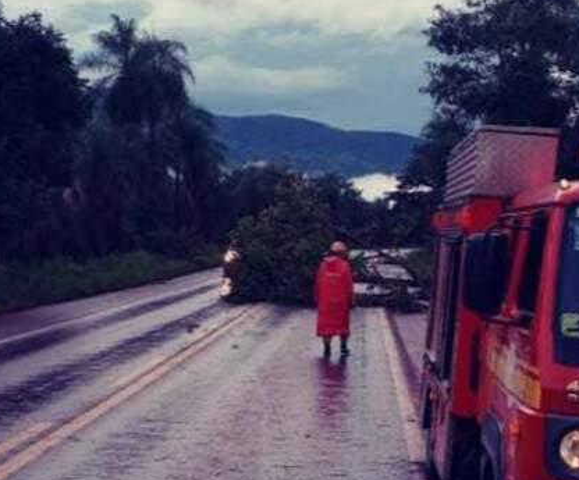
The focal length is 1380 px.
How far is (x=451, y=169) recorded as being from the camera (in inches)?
459

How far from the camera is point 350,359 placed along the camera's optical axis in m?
21.3

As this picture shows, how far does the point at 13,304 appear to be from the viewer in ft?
110

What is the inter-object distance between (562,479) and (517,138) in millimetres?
3421

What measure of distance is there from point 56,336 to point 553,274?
19.1 metres

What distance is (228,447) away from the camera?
39.9 ft

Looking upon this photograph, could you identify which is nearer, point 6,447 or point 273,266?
point 6,447

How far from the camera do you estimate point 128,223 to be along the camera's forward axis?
71876 millimetres

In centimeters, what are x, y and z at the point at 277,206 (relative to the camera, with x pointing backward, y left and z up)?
(-3771, 32, 91)

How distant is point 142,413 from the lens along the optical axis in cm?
1416

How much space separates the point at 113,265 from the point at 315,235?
20.8 metres

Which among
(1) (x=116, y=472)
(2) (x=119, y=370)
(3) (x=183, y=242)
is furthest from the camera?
(3) (x=183, y=242)

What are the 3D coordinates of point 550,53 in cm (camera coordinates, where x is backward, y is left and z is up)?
(-4914, -927, 662)

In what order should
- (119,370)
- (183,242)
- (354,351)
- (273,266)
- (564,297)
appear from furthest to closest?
(183,242) > (273,266) > (354,351) > (119,370) > (564,297)

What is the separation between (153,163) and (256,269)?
39.1 meters

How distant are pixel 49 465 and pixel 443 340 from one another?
10.7 ft

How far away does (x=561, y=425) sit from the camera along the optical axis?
6015mm

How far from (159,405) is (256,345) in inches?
338

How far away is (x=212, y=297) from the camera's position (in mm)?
40828

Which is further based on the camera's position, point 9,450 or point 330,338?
point 330,338

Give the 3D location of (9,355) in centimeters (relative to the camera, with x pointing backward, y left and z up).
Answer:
(-2043, 418, -172)

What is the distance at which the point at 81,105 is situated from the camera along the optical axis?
43264mm
